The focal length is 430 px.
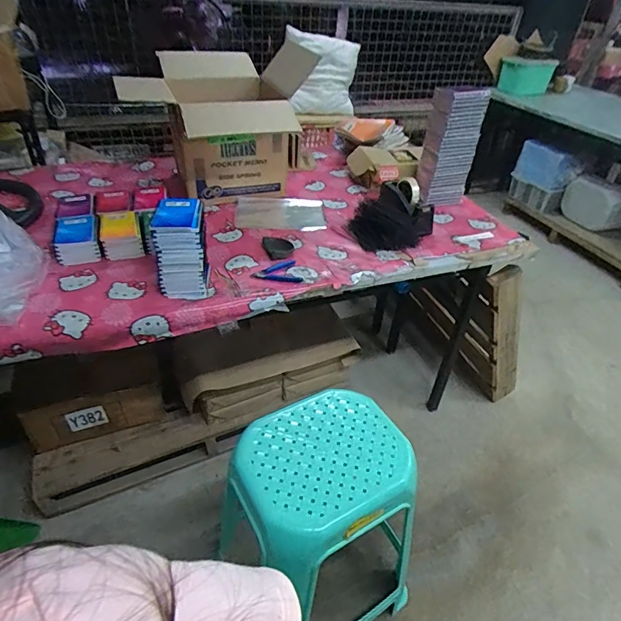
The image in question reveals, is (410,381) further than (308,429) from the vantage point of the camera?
Yes

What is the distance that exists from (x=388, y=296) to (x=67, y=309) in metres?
1.62

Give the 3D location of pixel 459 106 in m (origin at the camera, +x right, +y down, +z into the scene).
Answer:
(0.473, -0.644, 1.367)

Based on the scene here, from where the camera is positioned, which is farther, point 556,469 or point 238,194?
point 556,469

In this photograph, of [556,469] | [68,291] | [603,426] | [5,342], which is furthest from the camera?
[603,426]

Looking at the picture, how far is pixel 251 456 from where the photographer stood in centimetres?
86.7

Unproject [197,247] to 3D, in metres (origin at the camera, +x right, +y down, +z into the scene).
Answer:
(-0.253, -0.142, 0.965)

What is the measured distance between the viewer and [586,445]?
5.972ft

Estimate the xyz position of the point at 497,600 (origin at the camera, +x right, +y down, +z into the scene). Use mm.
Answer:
(582, 902, 1346)

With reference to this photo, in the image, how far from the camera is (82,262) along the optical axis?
1.15 m

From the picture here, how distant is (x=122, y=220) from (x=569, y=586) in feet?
5.83

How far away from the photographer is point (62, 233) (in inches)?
44.56

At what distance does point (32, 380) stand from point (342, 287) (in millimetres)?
1197

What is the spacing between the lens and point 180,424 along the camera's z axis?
1589mm

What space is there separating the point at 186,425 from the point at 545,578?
4.292 feet

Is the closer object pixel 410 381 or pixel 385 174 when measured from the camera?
pixel 385 174

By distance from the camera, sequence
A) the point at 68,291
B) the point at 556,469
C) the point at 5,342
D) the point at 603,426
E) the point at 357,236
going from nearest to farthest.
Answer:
the point at 5,342 < the point at 68,291 < the point at 357,236 < the point at 556,469 < the point at 603,426

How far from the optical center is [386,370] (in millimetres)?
2053

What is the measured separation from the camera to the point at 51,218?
1.26m

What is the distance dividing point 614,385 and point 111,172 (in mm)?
2497

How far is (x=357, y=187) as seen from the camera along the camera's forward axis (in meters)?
1.68

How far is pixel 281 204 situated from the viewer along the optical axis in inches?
59.18

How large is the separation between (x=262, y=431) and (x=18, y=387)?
1.16 m
